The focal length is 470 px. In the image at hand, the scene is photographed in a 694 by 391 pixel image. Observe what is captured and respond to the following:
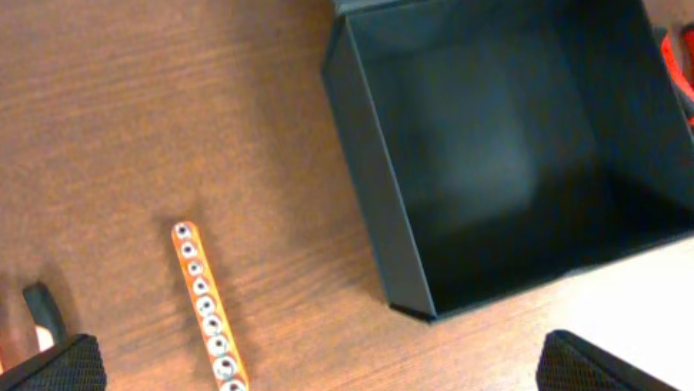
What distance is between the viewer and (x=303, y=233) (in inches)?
12.81

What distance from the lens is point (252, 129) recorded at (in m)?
0.329

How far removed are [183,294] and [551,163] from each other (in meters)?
0.289

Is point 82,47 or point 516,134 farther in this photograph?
point 516,134

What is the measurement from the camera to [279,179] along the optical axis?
1.074 ft

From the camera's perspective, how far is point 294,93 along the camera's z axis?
13.32 inches

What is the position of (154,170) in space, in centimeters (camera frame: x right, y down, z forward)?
(-13.3, -1.7, 31.3)

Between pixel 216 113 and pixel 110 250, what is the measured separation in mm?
118

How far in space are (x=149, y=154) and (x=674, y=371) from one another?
0.421 m

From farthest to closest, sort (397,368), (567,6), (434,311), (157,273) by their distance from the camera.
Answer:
(567,6)
(397,368)
(157,273)
(434,311)

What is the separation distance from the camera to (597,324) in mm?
356

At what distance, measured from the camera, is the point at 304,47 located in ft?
1.129

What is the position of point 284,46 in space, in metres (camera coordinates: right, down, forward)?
(-0.046, -0.111, 0.342)

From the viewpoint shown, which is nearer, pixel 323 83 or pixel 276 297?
pixel 276 297

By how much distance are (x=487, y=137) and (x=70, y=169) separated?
30.0cm

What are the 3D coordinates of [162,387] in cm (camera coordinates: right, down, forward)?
(-12.1, 12.5, 29.6)

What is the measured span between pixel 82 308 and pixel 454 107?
0.977 ft

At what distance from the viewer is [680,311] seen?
1.212 ft

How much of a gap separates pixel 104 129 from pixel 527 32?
0.330 meters

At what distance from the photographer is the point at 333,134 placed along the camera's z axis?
339 millimetres

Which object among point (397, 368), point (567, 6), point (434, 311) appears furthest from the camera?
point (567, 6)

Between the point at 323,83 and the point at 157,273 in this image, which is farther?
the point at 323,83

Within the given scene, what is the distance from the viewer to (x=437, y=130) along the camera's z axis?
1.154 ft
